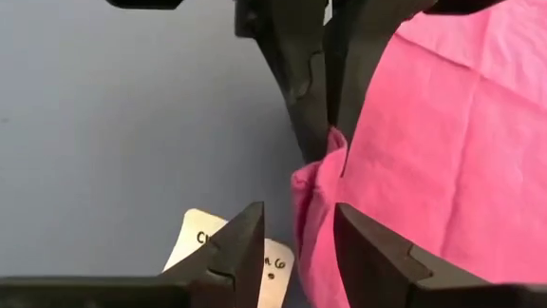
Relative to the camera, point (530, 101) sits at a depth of 249mm.
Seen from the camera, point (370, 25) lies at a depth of 111mm.
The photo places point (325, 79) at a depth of 128mm.
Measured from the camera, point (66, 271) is 117mm away.
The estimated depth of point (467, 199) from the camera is 179mm.
